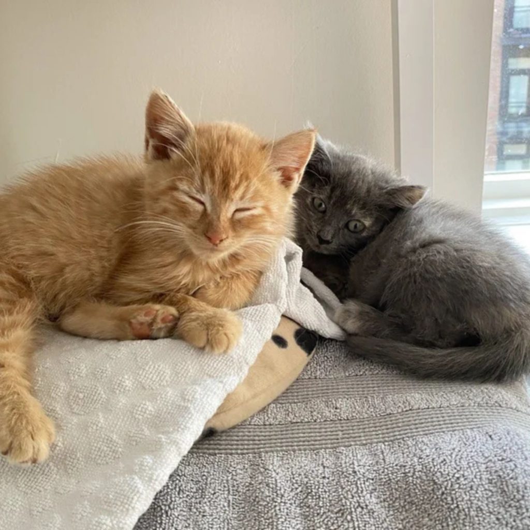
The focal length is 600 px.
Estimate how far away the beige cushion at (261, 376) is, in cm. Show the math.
Endpoints: (287, 317), (203, 434)
True span ≈ 7.6 cm
Apparent span = √((287 - 203)² + (434 - 317)²) = 144 px
Depth = focal length × true span / apparent span = 600 × 7.6 / 144 = 31.7 cm
